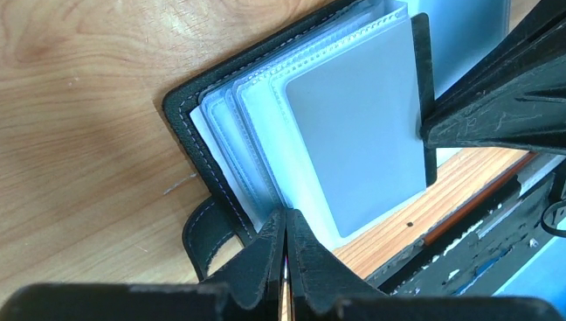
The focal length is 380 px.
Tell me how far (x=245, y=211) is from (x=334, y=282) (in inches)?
2.57

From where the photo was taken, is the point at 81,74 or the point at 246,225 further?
the point at 246,225

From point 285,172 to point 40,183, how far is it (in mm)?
74

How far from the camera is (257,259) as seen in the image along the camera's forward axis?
0.092m

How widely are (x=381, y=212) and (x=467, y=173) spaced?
94 mm

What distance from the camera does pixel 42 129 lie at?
0.100m

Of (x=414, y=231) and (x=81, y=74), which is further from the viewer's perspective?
(x=414, y=231)

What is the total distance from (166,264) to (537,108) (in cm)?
14.8

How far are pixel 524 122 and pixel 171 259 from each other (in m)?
0.143

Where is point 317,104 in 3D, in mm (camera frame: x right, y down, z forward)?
(12, -19, 127)

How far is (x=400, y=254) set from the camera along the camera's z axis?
0.234 meters

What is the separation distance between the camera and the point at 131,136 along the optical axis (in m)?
0.113

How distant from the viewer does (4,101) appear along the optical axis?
0.093 metres

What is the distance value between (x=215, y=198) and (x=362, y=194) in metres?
0.063

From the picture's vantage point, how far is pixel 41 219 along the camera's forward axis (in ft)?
0.356

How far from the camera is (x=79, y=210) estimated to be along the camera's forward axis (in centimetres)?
11.3

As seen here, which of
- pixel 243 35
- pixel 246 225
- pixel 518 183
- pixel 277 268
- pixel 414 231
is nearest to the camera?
pixel 277 268

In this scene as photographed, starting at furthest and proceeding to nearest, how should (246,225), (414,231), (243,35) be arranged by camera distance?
(414,231) → (246,225) → (243,35)

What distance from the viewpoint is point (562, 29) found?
12.0 cm

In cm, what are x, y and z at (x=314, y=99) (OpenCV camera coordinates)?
(1.1, -2.0, 12.6)

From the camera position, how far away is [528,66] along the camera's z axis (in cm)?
12.5

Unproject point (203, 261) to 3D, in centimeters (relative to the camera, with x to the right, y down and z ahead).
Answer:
(-2.9, 3.8, 13.9)

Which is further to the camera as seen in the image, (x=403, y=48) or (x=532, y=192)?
(x=532, y=192)
